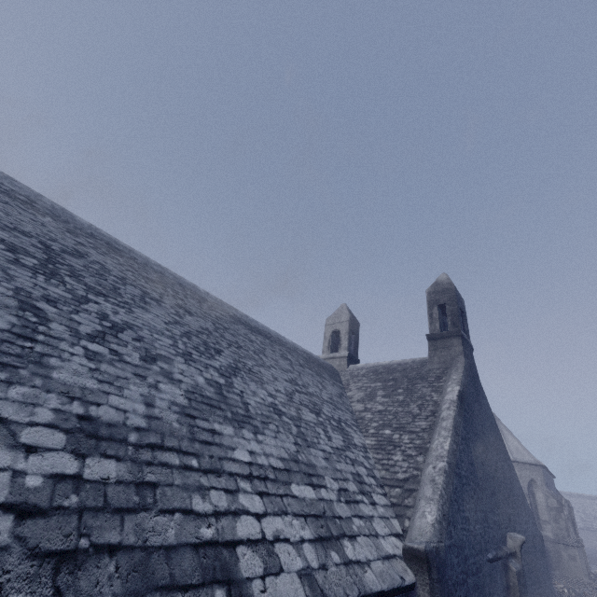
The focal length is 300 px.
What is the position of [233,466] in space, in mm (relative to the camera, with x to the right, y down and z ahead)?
(-851, 2209, 3916)

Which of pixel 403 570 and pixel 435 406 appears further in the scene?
pixel 435 406

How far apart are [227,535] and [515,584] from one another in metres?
10.6

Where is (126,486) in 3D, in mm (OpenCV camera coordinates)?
(-1568, 1712, 2719)

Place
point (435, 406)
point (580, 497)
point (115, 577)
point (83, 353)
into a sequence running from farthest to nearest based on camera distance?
point (580, 497) → point (435, 406) → point (83, 353) → point (115, 577)

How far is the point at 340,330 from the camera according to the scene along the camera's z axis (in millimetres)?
16688

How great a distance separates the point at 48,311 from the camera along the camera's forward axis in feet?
13.1

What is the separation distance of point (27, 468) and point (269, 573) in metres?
2.38

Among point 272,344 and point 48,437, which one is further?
point 272,344

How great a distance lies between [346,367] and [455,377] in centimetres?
588

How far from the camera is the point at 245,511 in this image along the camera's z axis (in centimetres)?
343

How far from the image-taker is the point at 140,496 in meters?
2.73

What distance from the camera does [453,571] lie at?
5.25m

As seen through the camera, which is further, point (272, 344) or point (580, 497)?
point (580, 497)

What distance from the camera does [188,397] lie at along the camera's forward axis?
4516mm

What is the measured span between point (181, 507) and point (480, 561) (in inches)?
308

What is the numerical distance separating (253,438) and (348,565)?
6.68 ft

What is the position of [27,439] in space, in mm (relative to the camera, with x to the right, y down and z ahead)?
(-2248, 1172, 2477)

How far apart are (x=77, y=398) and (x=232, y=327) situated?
6249 mm

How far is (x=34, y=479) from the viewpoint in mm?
2271

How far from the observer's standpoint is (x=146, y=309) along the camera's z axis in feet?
20.4

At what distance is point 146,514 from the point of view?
263 centimetres

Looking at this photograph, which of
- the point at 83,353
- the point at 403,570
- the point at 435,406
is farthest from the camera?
the point at 435,406
